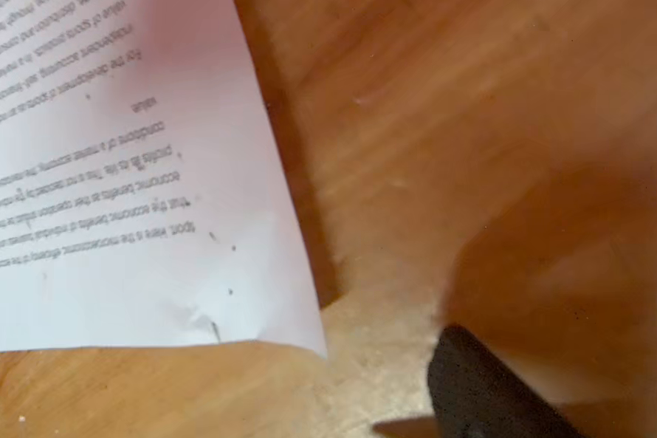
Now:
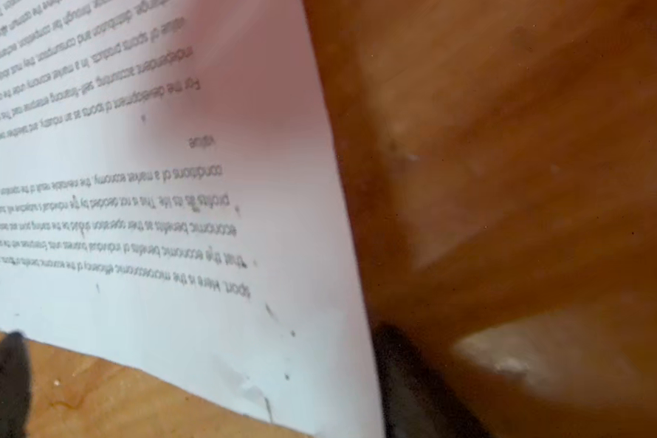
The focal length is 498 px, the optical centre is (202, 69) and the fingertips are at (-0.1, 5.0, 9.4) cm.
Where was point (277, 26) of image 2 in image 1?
out of view
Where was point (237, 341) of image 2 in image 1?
[184, 277]
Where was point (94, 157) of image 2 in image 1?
[40, 146]
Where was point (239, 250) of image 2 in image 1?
[183, 191]
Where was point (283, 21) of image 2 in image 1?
out of view
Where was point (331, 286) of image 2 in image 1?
[263, 193]
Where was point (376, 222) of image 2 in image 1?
[286, 132]
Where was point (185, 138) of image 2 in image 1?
[129, 105]
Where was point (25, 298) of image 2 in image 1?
out of view
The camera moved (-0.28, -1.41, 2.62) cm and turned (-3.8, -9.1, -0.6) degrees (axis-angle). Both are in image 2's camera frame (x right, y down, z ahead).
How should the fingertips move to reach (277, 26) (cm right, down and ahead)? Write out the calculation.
In image 1: out of view, so can't triangulate
Estimated depth: about 9.9 cm
Right of the camera = (x - centre x) * depth / focal length = (277 - 202) * 9.9 / 498 = 1.5 cm
Down from the camera = (y - centre y) * depth / focal length = (26 - 69) * 9.9 / 498 = -0.9 cm
Offset = (right, down, depth) - fingertips = (1.5, -0.9, 9.9) - (-0.1, 5.0, 9.4) = (1.6, -5.9, 0.5) cm
Would the fingertips close on that exact spot? no
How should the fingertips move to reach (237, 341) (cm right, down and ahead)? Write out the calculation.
In image 1: (184, 277)
Lens distortion: small
Without the rotation = (184, 277) rotated by (3.8, 9.1, 0.6) degrees = (261, 241)
Shift in y = 241 - 341 = -100 px
Pixels from centre = 241 - 69 = 172 px
Depth = (focal length * move down - pixels from centre * move ahead) / shift = (498 * (-1.41) - 172 * 2.62) / (-100) = (-702.18 - 450.64) / (-100) = -1152.82 / (-100) = 11.5 cm
Right of the camera: about 0.8 cm
Down from the camera: about 5.9 cm
Offset = (right, down, depth) - fingertips = (0.8, 5.9, 11.5) - (-0.1, 5.0, 9.4) = (0.9, 0.9, 2.1) cm
Would the fingertips close on that exact spot? maybe
